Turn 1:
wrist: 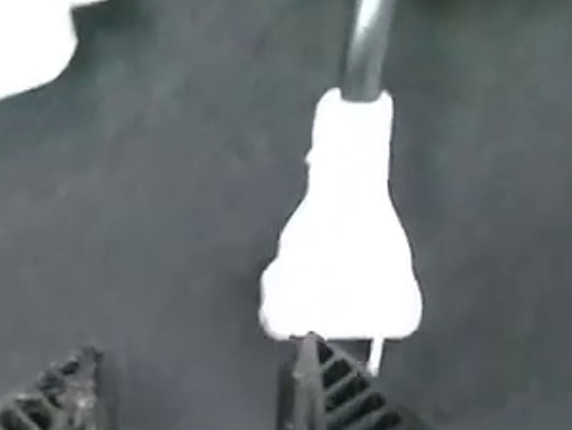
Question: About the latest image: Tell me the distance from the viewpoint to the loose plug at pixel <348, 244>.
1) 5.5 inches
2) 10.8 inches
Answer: 1) 5.5 inches

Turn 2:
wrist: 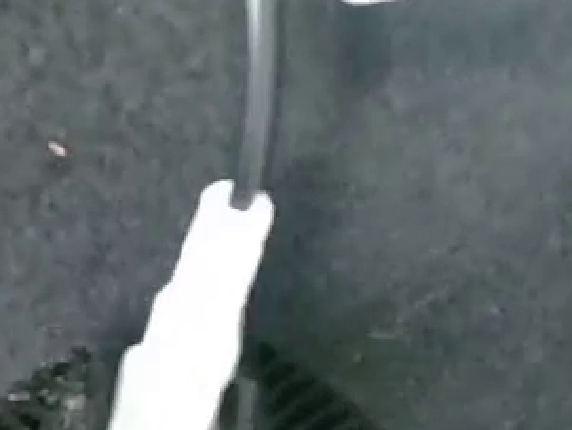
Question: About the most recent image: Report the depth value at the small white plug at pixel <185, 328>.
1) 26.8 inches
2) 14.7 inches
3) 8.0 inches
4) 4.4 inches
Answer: 4) 4.4 inches

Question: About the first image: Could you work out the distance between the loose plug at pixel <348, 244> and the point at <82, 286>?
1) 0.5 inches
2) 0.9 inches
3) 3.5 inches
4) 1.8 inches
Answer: 4) 1.8 inches

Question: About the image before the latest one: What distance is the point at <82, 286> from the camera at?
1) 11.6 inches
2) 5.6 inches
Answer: 2) 5.6 inches

